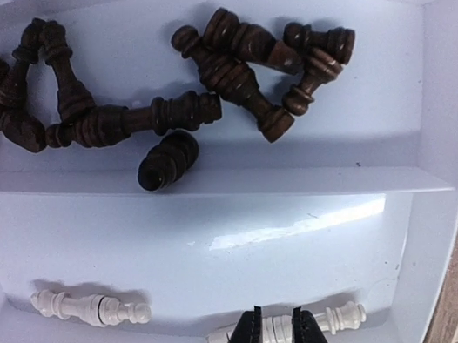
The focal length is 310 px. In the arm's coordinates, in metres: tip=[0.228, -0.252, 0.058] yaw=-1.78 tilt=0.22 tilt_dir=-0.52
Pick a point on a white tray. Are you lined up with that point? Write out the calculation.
White tray: pixel (325, 217)
Going straight down, the gripper lands at: (268, 251)
Error right in the picture ≈ 0.027 m
Error up in the picture ≈ 0.016 m
Picture right, in the arm's axes = (cos(yaw), sin(yaw)) = (cos(-1.78), sin(-1.78)) = (-0.208, -0.978)
Picture up, in the arm's axes = (-sin(yaw), cos(yaw)) = (0.978, -0.208)
Move = error right × picture right + error up × picture up = 0.027 × (-0.208, -0.978) + 0.016 × (0.978, -0.208) = (0.010, -0.030) m
Goal = tip + move = (0.228, -0.252) + (0.010, -0.030) = (0.238, -0.282) m
Length of the move = √(0.010² + (-0.030)²) = 0.032 m
Lined up (within 0.02 m)? 0.032 ≥ 0.02, so no
